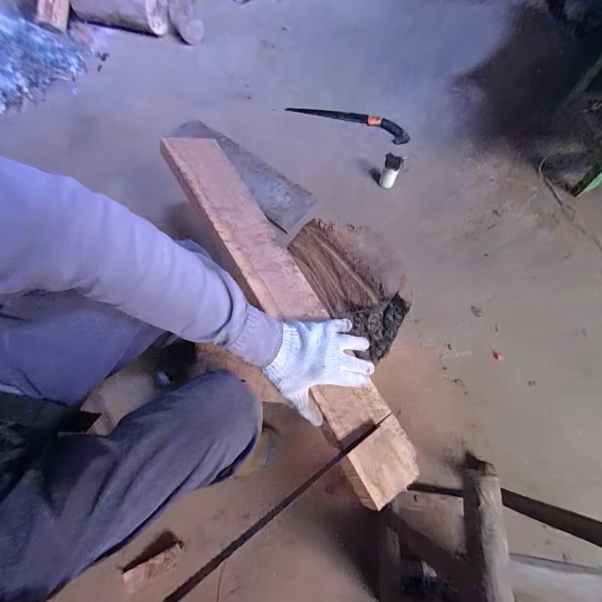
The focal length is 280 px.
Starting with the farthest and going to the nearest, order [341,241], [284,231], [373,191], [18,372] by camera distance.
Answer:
[373,191], [284,231], [341,241], [18,372]

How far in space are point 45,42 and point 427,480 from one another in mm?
2432

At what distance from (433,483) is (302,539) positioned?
0.341m

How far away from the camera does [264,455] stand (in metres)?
0.658

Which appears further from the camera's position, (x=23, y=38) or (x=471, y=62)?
(x=471, y=62)

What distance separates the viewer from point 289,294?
0.491 meters

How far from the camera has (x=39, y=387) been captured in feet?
1.168

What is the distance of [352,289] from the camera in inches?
18.64

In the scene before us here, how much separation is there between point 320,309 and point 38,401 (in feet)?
1.371

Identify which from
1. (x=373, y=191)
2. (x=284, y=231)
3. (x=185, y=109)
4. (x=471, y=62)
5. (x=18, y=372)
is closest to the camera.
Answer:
(x=18, y=372)

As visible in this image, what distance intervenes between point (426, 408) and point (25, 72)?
2152mm

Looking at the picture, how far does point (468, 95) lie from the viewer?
1.140 m

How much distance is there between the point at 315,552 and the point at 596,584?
51.1 cm

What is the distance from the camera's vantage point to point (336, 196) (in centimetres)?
113.2

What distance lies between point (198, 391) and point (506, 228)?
3.599 feet

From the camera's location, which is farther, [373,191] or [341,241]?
[373,191]

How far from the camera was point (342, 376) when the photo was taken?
1.370ft

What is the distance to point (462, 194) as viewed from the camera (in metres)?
0.981

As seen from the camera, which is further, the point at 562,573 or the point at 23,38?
the point at 23,38

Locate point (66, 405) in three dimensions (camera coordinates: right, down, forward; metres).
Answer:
(-0.330, 0.147, 0.389)

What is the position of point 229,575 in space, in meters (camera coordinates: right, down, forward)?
(-0.165, 0.633, 0.637)

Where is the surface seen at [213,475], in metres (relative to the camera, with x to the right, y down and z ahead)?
(-0.101, 0.200, 0.317)

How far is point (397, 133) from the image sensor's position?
3.580 ft
